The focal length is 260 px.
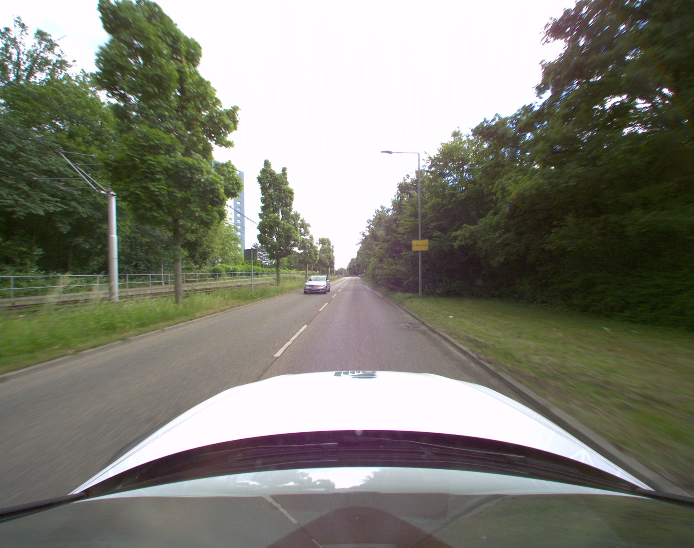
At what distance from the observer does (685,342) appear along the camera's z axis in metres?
4.81

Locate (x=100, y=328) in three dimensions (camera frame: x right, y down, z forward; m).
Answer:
(-5.75, 1.27, 5.93)

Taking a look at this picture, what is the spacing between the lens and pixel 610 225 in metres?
7.06

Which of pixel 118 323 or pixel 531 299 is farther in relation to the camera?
pixel 531 299

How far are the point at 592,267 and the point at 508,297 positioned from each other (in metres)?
4.64

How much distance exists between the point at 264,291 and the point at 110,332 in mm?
10340

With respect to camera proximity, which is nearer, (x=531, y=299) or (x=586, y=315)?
(x=586, y=315)

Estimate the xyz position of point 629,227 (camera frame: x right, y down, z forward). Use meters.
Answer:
(6.14, -0.99, 5.74)

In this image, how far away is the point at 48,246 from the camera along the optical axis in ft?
71.9

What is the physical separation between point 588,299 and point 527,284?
10.3ft

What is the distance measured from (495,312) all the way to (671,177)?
558 centimetres

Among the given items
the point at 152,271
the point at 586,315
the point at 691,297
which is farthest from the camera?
the point at 152,271

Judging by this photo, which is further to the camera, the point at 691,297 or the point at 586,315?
the point at 586,315

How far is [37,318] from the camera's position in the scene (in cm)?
639

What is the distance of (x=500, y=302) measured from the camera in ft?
37.4

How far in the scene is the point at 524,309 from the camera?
9.34m

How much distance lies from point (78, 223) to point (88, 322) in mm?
19239

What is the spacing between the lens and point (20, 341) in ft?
14.9

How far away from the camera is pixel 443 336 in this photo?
19.7ft

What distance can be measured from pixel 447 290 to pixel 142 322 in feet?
44.5

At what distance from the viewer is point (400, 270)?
53.2 ft

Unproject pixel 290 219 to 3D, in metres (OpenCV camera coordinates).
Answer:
(-5.58, -4.75, 23.61)

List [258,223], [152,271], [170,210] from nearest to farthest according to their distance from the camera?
[170,210] < [258,223] < [152,271]
